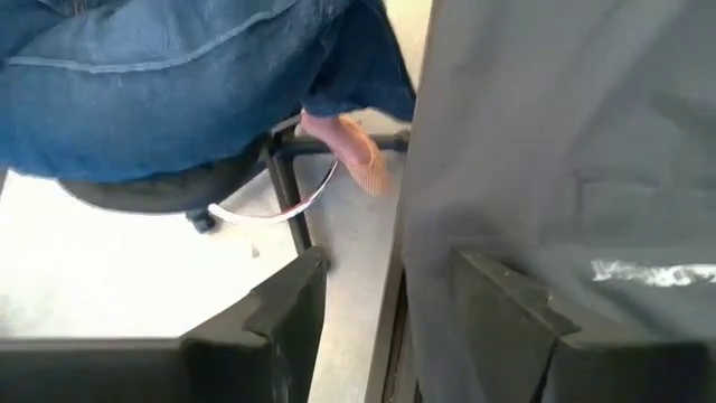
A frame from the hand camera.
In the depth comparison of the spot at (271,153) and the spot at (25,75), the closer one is the spot at (25,75).
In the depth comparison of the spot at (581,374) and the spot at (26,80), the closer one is the spot at (581,374).
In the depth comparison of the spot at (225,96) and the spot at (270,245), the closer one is the spot at (225,96).
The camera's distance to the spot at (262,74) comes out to 27.5 centimetres.
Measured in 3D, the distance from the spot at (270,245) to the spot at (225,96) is 99.0 centimetres.
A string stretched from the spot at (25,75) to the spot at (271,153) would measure 80.5 centimetres.
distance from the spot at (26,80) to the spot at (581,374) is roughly 50.8 centimetres
